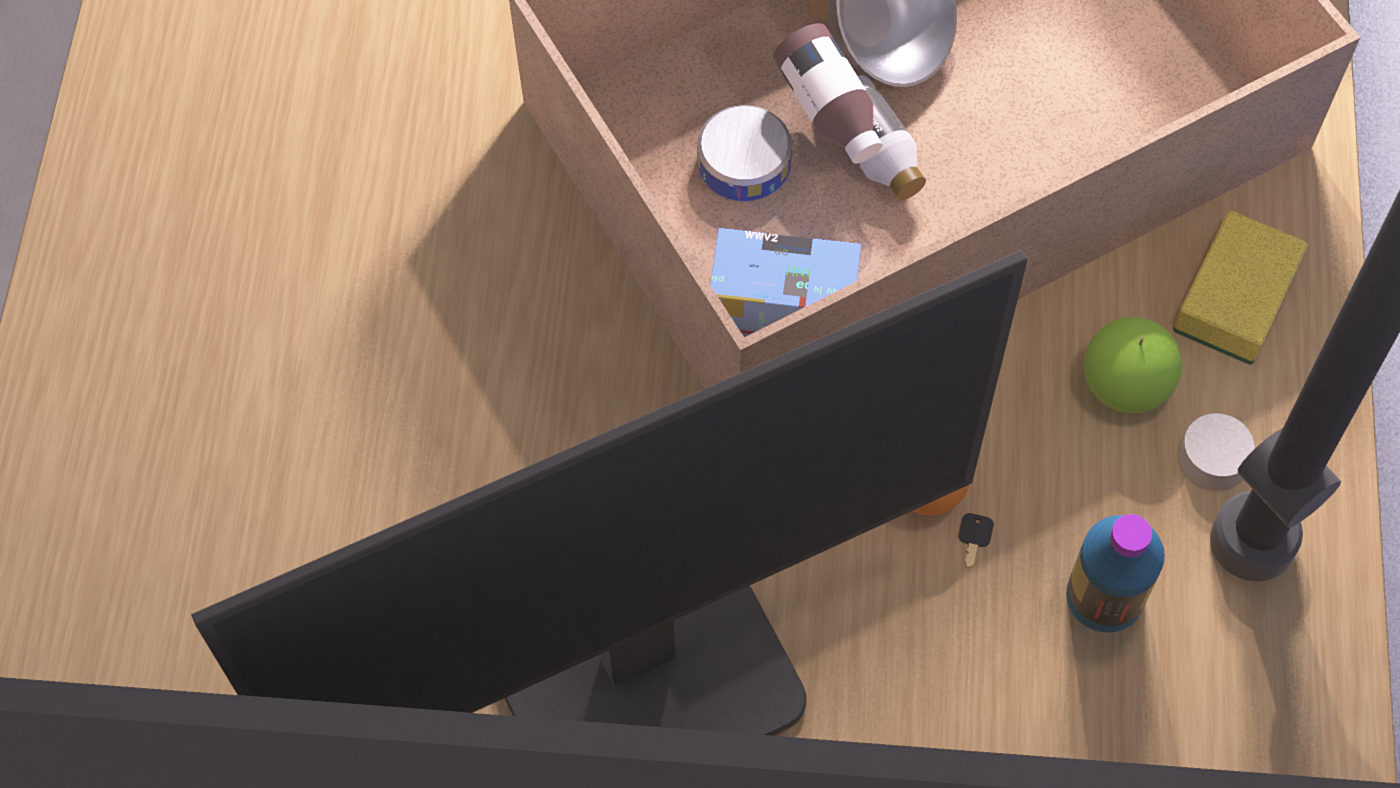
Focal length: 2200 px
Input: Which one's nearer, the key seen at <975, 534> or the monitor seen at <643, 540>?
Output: monitor
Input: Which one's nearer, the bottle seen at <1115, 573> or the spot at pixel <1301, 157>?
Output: bottle seen at <1115, 573>
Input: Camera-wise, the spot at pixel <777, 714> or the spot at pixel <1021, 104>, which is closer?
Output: spot at pixel <777, 714>
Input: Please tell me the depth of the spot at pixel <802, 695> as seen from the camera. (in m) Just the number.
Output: 1.76
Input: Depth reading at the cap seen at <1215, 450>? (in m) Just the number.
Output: 1.83
